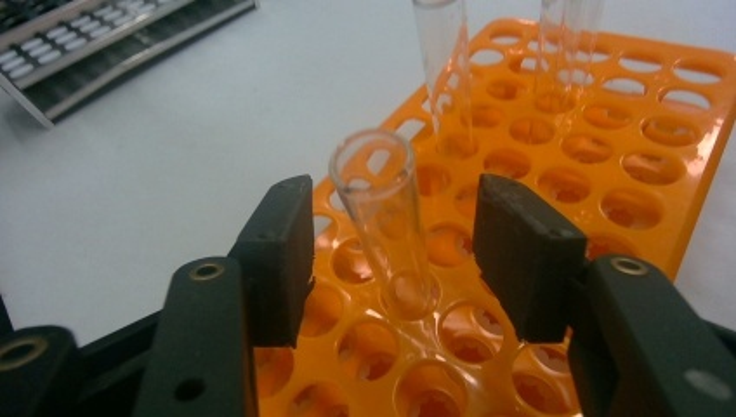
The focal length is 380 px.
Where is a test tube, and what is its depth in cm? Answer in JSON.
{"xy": [440, 18], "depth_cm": 10.8}
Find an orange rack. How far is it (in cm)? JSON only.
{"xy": [617, 158], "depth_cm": 14.0}
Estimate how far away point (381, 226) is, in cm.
8.4
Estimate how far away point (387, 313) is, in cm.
11.9
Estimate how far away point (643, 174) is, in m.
0.138
